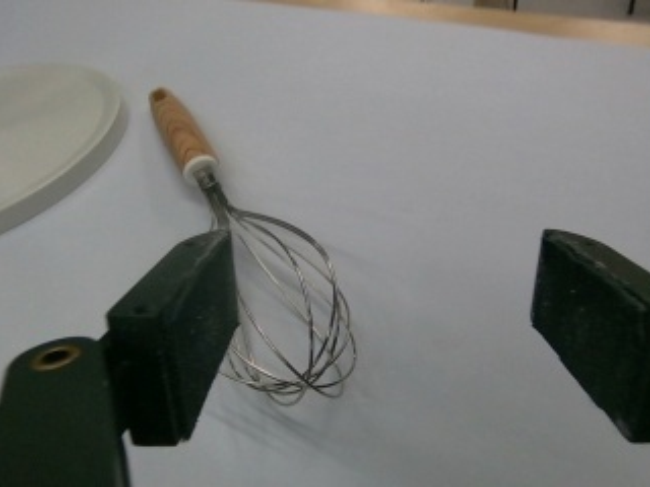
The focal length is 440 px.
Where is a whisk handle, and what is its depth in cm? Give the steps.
Location: (185, 143)
Endpoints: (164, 143), (196, 124)
Apparent size = √((196 - 164)² + (143 - 124)²) = 37 px
Real size ≈ 2.1 cm
Depth = focal length × real size / apparent size = 440 × 2.1 / 37 = 25.0 cm
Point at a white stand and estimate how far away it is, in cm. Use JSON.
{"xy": [43, 112], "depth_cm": 31.0}
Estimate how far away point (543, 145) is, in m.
0.258
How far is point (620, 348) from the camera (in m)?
0.074
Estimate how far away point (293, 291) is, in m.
0.201
